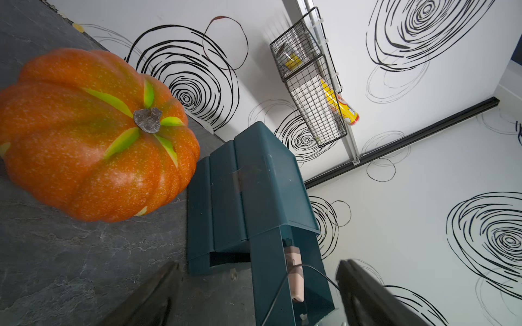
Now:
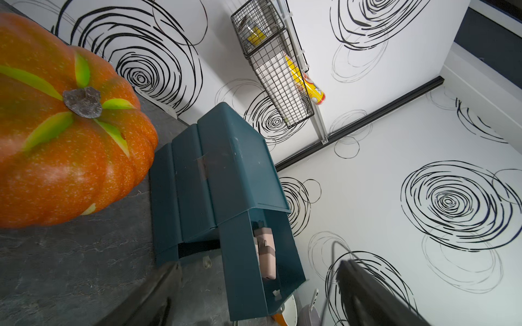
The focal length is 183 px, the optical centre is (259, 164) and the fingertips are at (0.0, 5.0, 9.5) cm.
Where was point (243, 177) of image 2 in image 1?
[276, 193]
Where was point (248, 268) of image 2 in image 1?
[277, 285]
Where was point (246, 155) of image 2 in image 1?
[279, 172]
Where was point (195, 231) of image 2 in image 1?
[227, 241]
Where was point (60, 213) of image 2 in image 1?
[121, 212]
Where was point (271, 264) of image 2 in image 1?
[299, 285]
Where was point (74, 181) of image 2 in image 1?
[135, 186]
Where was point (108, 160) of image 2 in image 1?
[162, 170]
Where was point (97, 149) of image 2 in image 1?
[155, 159]
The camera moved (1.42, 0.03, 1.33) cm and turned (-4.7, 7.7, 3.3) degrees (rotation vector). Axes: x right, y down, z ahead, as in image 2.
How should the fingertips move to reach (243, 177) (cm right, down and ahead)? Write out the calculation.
Same point in image 1: (276, 193)
Lens distortion: small
With the camera's turn undone = (276, 193) rotated by (4.7, -7.7, -3.3) degrees = (252, 177)
Disparity in x = 252 - 243 = 9 px, too small to triangulate
Estimated depth ≈ 28.5 cm
Right of the camera ≈ -2.5 cm
Down from the camera ≈ 1.8 cm
From the fingertips = (right, down, depth) - fingertips = (-2.5, 1.8, 28.5) - (0.0, 5.0, 9.5) = (-2.5, -3.2, 19.0) cm
Is that point where the fingertips would close? no
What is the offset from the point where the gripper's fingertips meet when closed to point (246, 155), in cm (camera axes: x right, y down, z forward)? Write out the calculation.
Same point in image 1: (279, 172)
Lens distortion: small
With the camera's turn undone = (279, 172) rotated by (4.7, -7.7, -3.3) degrees = (254, 157)
Disparity in x = 254 - 246 = 8 px, too small to triangulate
Estimated depth ≈ 33.0 cm
Right of the camera ≈ -2.2 cm
Down from the camera ≈ -1.5 cm
From the fingertips = (right, down, depth) - fingertips = (-2.2, -1.5, 33.0) - (0.0, 5.0, 9.5) = (-2.2, -6.5, 23.5) cm
Is that point where the fingertips would close? no
